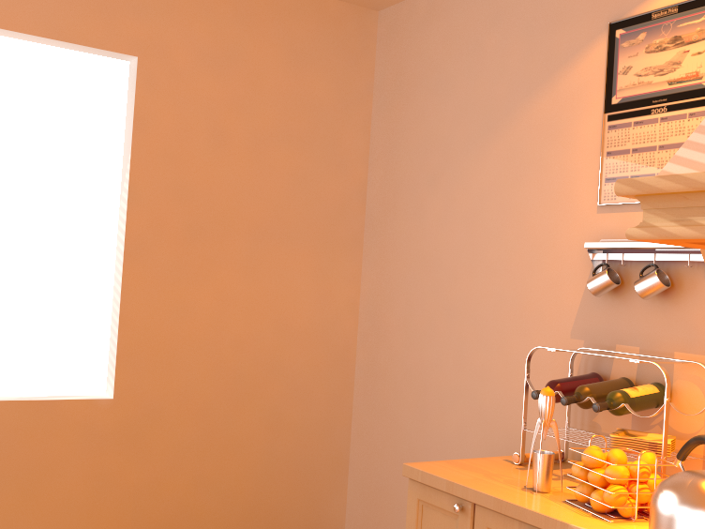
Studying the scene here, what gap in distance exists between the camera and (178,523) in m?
3.40

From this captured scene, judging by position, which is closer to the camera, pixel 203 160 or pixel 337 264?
pixel 203 160

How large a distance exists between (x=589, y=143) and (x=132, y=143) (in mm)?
1727

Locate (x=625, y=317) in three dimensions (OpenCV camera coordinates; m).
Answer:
(0.86, 0.17, 2.65)

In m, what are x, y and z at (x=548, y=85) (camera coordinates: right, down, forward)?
(0.70, -0.64, 2.99)

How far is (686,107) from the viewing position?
2.52 metres

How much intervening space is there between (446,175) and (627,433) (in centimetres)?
136

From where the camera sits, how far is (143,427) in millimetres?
3313

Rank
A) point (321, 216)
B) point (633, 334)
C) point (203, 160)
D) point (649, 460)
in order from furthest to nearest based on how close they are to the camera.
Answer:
point (321, 216) → point (203, 160) → point (633, 334) → point (649, 460)

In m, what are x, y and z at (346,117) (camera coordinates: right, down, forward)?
(-0.03, -0.68, 3.83)

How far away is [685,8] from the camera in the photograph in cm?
254

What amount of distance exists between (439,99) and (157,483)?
1962 mm

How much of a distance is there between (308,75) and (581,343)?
1.73m

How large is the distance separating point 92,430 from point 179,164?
1111 millimetres

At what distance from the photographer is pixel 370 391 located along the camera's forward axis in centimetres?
376

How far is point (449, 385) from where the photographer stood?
3.32 metres

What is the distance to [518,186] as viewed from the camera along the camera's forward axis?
308cm

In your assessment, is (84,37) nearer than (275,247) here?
Yes

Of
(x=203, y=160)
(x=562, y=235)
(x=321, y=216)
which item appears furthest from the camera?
(x=321, y=216)

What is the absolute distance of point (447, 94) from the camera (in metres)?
3.45

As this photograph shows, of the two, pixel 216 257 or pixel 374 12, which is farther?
pixel 374 12

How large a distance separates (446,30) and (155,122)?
4.15 feet

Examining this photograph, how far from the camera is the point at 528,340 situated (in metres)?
2.99
